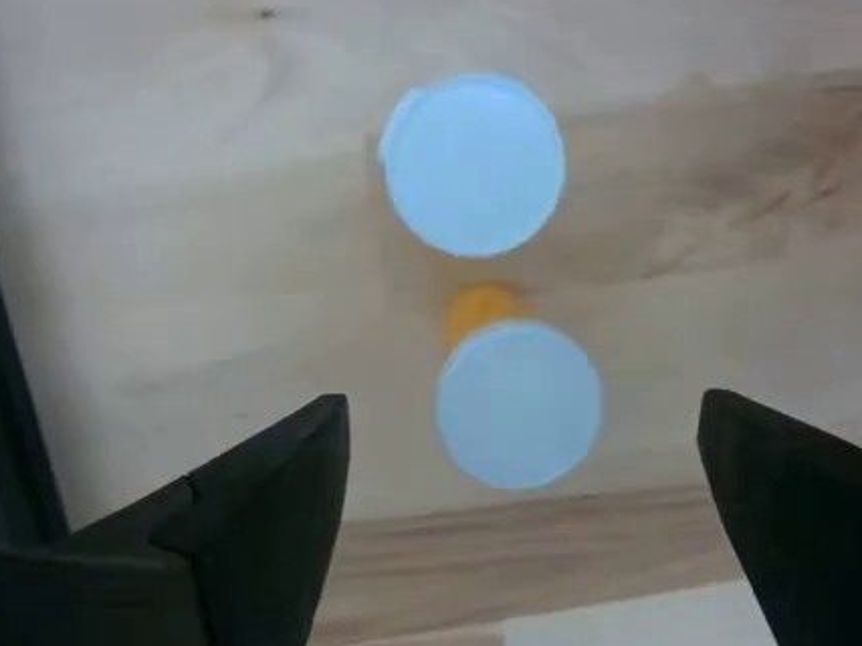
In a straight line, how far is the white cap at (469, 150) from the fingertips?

Looks like 0.046 m.

